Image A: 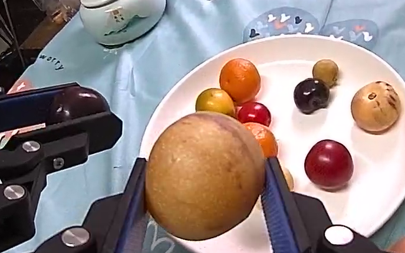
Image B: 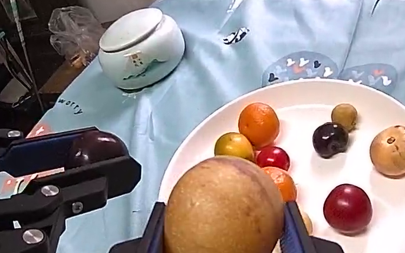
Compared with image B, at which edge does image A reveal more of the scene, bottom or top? Bottom.
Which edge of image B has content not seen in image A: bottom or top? Top.
